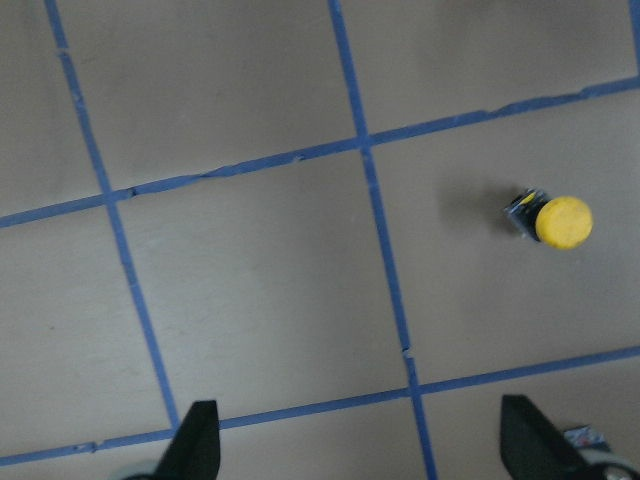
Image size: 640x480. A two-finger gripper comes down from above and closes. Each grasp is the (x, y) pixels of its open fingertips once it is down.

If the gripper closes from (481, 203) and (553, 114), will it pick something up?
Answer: No

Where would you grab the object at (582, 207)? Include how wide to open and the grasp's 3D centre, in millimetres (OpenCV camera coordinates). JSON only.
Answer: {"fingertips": [[534, 254], [564, 181]], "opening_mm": 60, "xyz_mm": [177, -17, 362]}

